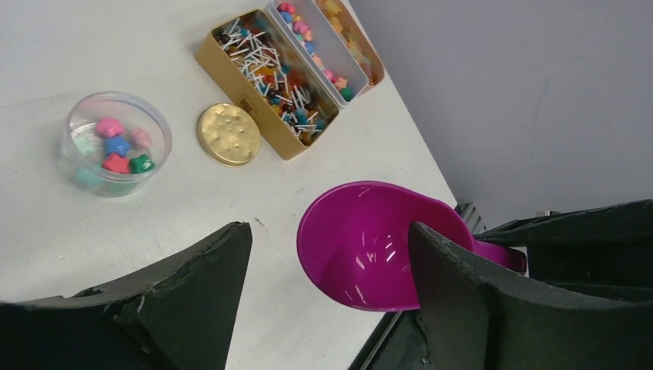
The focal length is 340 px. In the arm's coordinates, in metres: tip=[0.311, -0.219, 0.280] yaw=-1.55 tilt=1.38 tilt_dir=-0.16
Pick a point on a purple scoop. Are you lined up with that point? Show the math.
Purple scoop: pixel (352, 233)
Spot straight below the gripper: (327, 230)
Error right in the image: about 0.006 m
Error up in the image: about -0.002 m
Image right, in the arm's axes = (cos(yaw), sin(yaw)) = (cos(-1.55), sin(-1.55)) = (0.021, -1.000)
Image up, in the arm's axes = (-sin(yaw), cos(yaw)) = (1.000, 0.021)
Move = error right * image right + error up * image up = 0.006 * (0.021, -1.000) + (-0.002) * (1.000, 0.021) = (-0.002, -0.006) m
Target = tip + move = (0.311, -0.219) + (-0.002, -0.006) = (0.309, -0.225) m
Distance to move = sqrt((-0.002)^2 + (-0.006)^2) = 0.006 m
Lined up (within 0.02 m)? 0.006 < 0.02, so yes
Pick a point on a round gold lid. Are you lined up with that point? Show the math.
Round gold lid: pixel (227, 129)
Spot straight below the gripper: (327, 230)
Error right in the image: about 0.049 m (as if seen from straight overhead; perspective puts the point's pixel left of the landing spot)
Error up in the image: about 0.200 m
Image right, in the arm's axes = (cos(yaw), sin(yaw)) = (cos(-1.55), sin(-1.55)) = (0.021, -1.000)
Image up, in the arm's axes = (-sin(yaw), cos(yaw)) = (1.000, 0.021)
Move = error right * image right + error up * image up = 0.049 * (0.021, -1.000) + 0.200 * (1.000, 0.021) = (0.201, -0.045) m
Target = tip + move = (0.311, -0.219) + (0.201, -0.045) = (0.512, -0.264) m
Distance to move = sqrt(0.201^2 + (-0.045)^2) = 0.206 m
Lined up (within 0.02 m)? 0.206 >= 0.02, so no
